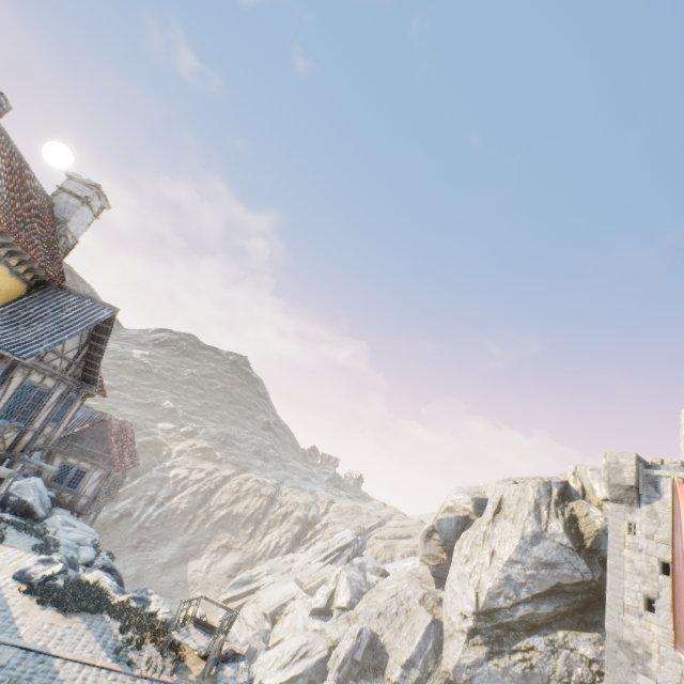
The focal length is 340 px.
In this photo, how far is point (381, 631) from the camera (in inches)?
1098

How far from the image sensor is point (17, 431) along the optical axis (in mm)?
11773

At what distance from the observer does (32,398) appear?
11773mm

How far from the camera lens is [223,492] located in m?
57.0

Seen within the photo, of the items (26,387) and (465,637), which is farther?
(465,637)

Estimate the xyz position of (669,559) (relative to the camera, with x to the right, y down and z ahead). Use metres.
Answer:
(16.64, 11.05, 17.38)

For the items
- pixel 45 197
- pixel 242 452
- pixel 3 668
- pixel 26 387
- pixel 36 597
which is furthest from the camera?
pixel 242 452

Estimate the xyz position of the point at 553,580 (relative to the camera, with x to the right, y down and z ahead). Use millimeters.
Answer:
(13318, 15071, 21578)

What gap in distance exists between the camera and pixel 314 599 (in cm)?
3309

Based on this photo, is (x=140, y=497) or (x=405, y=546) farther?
(x=405, y=546)

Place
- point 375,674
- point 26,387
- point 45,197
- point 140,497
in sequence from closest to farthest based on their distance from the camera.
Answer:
point 26,387 → point 45,197 → point 375,674 → point 140,497

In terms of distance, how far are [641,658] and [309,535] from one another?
43.5m

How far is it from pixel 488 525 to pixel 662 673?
1216 centimetres

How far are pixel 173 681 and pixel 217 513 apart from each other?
1794 inches

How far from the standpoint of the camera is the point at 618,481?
2030 cm

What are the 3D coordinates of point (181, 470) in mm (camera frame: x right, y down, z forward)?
(-27366, 21911, 58188)

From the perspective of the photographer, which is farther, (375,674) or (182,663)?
(375,674)

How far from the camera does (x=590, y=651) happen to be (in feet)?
62.6

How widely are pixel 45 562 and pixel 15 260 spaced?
11.7 m

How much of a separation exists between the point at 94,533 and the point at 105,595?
24.7ft

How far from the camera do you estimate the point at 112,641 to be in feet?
37.3

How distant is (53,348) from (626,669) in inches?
1145

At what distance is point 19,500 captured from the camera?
1795 centimetres
